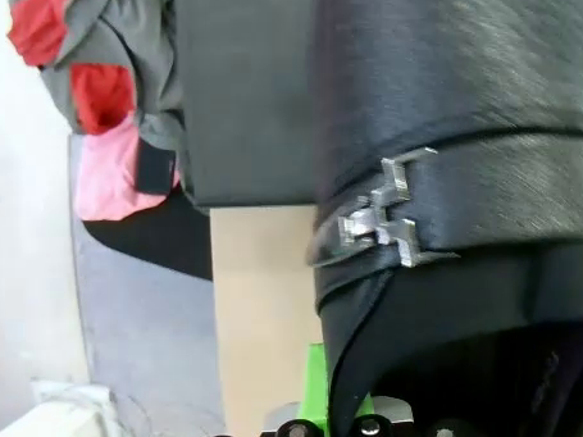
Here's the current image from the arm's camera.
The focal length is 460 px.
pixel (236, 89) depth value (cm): 32.2
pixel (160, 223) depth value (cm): 94.5
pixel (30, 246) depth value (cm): 160.9
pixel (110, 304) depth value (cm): 152.4
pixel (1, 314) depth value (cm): 167.7
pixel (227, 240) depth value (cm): 41.7
